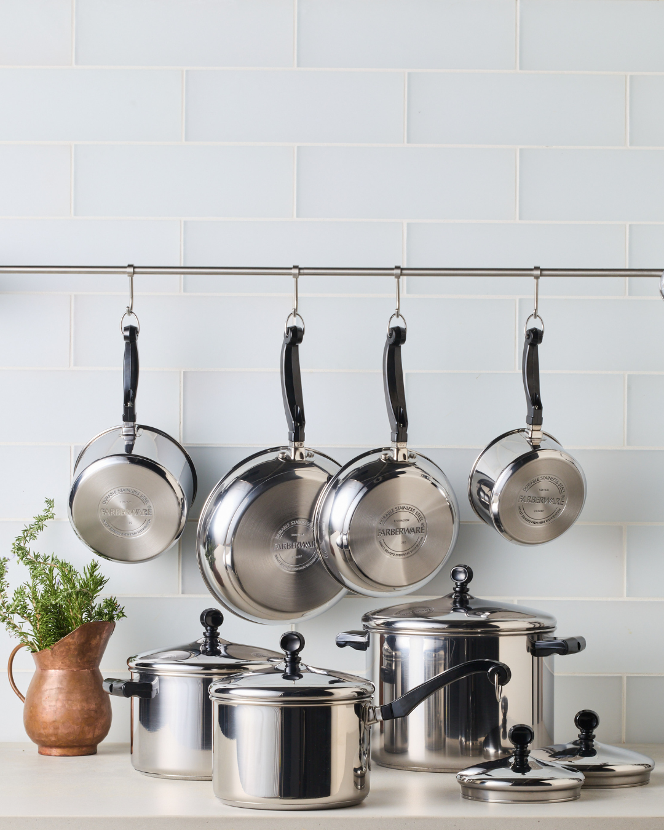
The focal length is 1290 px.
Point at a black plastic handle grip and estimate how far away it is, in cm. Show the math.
Position in the image: (442, 682)
Edges: (381, 711), (504, 663)
Span in pixels = sqrt((504 - 381)^2 + (711 - 663)^2) = 132 px
True span: about 15.8 cm
Distance = focal length * true span / span in pixels = 1290 * 15.8 / 132 = 154.4 cm
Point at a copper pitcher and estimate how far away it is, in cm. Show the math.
Position in the image: (68, 692)
Edges: (56, 754), (85, 623)
Span in pixels = sqrt((85 - 56)^2 + (754 - 623)^2) = 134 px
True span: about 18.0 cm
Distance = focal length * true span / span in pixels = 1290 * 18.0 / 134 = 173.3 cm
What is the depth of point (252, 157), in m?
1.92
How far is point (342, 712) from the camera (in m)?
1.50
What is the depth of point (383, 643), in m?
1.69
